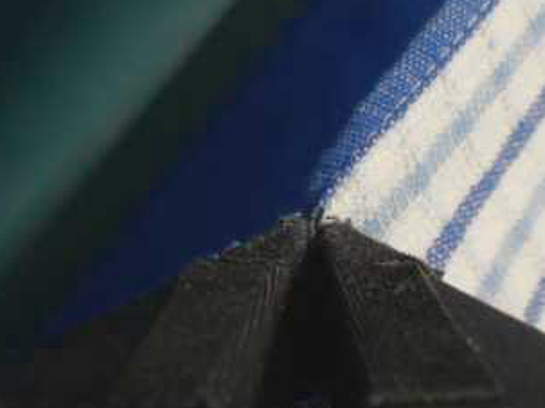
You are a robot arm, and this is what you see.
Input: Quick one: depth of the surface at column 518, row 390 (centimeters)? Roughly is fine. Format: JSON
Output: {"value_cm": 10}
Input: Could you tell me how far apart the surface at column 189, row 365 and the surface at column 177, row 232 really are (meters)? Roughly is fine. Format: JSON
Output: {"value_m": 0.25}
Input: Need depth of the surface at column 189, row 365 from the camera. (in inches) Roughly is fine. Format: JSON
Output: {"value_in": 4}
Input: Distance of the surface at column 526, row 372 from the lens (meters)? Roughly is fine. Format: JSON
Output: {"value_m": 0.10}
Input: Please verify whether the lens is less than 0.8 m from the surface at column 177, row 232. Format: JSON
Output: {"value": true}
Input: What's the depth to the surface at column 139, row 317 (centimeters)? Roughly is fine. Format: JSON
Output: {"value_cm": 12}
